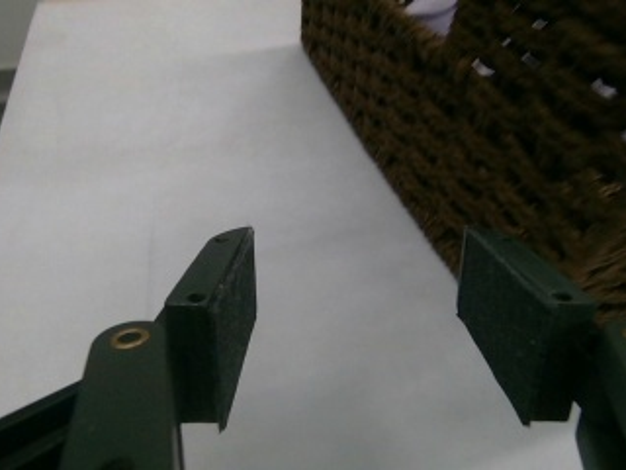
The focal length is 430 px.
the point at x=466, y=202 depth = 0.17 m
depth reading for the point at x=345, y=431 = 0.15 m
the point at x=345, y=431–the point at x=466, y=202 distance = 0.10 m
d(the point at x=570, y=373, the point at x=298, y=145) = 0.20 m
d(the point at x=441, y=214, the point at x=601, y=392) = 0.13 m
